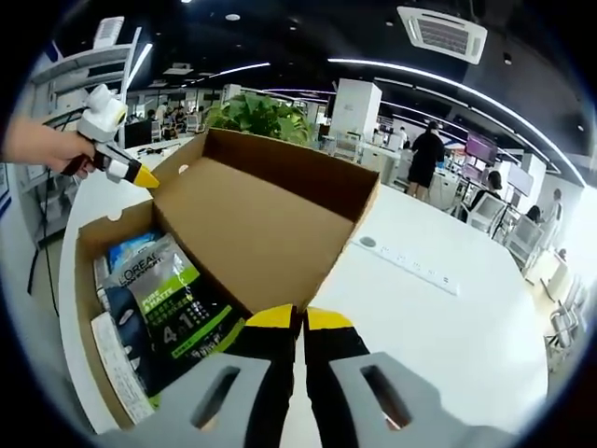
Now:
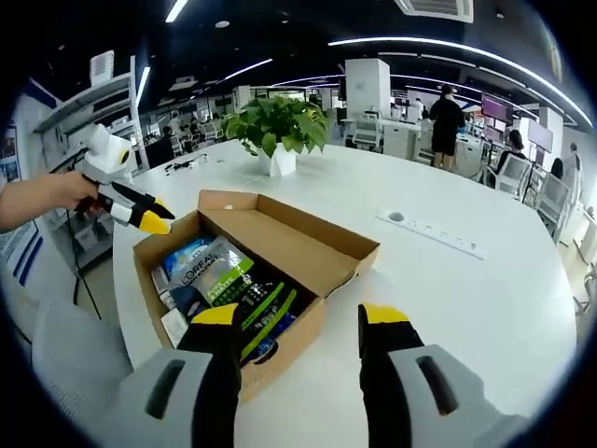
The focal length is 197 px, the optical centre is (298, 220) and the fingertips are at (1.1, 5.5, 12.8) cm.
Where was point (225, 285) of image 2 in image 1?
[162, 296]
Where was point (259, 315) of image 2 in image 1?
[198, 342]
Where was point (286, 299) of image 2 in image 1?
[232, 328]
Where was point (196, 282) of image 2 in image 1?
[133, 285]
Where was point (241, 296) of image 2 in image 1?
[179, 314]
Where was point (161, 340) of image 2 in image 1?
[86, 348]
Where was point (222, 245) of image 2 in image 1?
[168, 246]
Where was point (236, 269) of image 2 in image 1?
[178, 278]
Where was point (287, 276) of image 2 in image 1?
[235, 299]
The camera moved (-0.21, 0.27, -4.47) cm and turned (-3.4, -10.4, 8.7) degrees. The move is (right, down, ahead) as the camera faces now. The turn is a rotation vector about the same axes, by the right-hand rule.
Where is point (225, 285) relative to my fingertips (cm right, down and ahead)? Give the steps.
Match in image 1: (162, 296)
Lens distortion: too large to triangulate
Estimated depth: about 21.5 cm
Right of the camera: about -8.8 cm
Down from the camera: about 7.7 cm
Offset = (right, down, depth) - fingertips = (-8.8, 7.7, 21.5) - (1.1, 5.5, 12.8) = (-9.9, 2.2, 8.7) cm
Would the fingertips close on that exact spot? no
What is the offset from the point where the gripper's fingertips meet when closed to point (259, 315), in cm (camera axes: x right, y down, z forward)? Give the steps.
Match in image 1: (198, 342)
Lens distortion: too large to triangulate
Estimated depth: about 18.3 cm
Right of the camera: about -4.0 cm
Down from the camera: about 9.8 cm
Offset = (right, down, depth) - fingertips = (-4.0, 9.8, 18.3) - (1.1, 5.5, 12.8) = (-5.1, 4.3, 5.5) cm
Would the fingertips close on that exact spot? no
